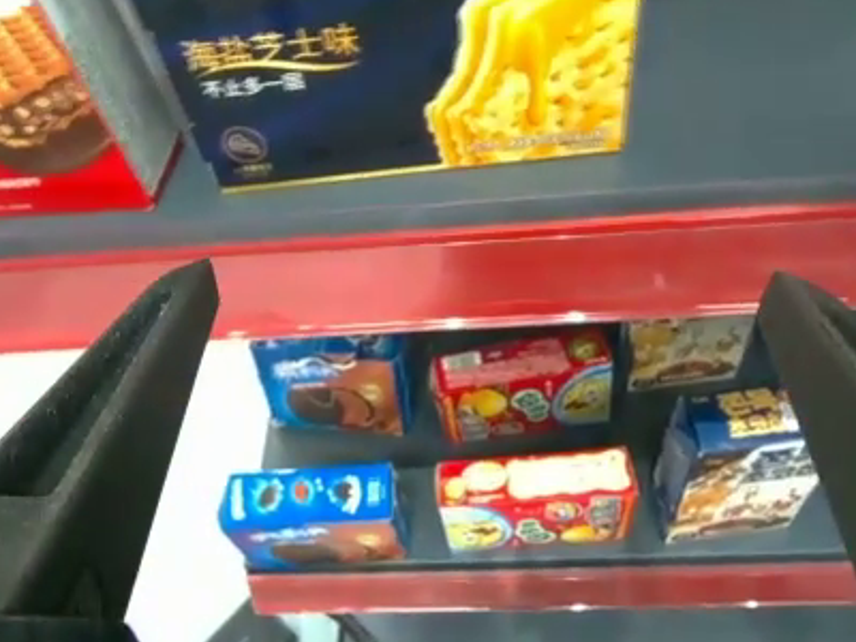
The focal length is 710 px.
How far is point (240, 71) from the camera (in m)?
0.228
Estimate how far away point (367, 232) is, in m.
0.258
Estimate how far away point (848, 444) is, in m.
0.098
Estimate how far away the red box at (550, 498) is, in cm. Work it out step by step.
True size ~ 14.7 cm
Opposite edges: (440, 508), (636, 492)
Size in pixels = sqrt((636 - 440)**2 + (508 - 492)**2) = 197 px
Depth = focal length * true size / size in pixels = 710 * 14.7 / 197 = 53.0 cm
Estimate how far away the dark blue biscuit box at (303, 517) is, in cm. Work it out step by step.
True size ~ 13.6 cm
Opposite edges: (222, 525), (398, 509)
Size in pixels = sqrt((398 - 222)**2 + (525 - 509)**2) = 177 px
Depth = focal length * true size / size in pixels = 710 * 13.6 / 177 = 54.6 cm
